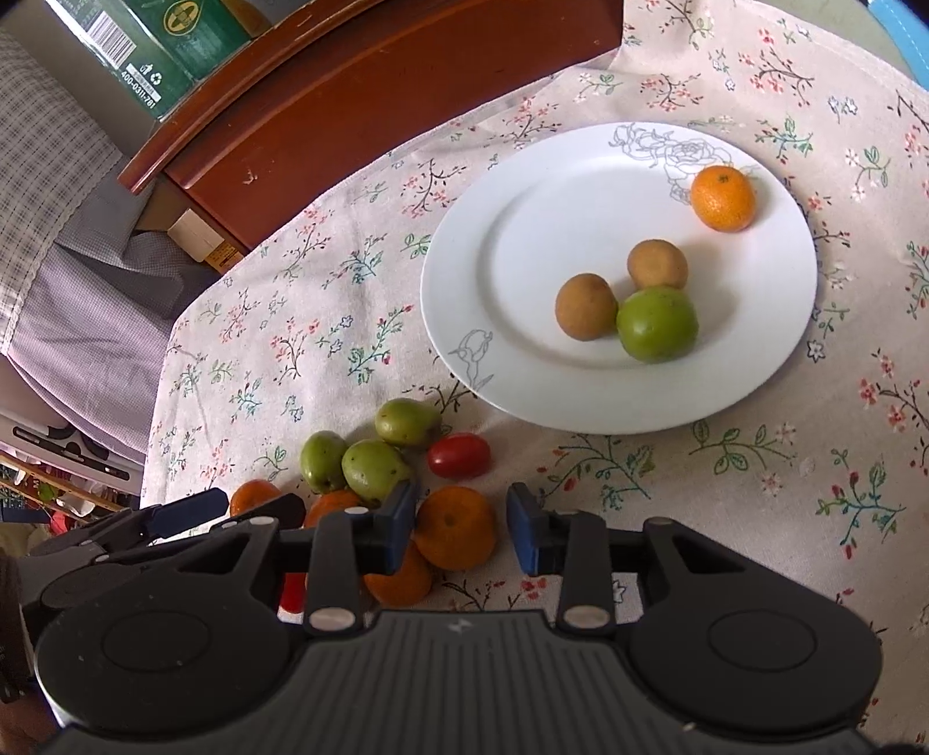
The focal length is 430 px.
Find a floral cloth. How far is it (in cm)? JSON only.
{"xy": [811, 478], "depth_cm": 11.9}
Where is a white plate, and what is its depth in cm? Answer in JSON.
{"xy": [566, 208], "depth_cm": 22.5}
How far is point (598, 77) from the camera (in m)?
0.257
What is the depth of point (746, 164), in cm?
17.3
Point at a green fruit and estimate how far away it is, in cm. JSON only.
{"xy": [656, 323], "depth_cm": 14.7}
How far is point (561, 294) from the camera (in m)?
0.177
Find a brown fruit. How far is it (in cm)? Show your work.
Location: (585, 305)
Opposite edges: (574, 276), (596, 338)
Size in the image = √((596 − 574)² + (338 − 276)²) = 66 px
True size ≈ 2.7 cm
Distance from the camera = focal length × true size ÷ size in the image = 430 × 2.7 ÷ 66 = 17.6 cm
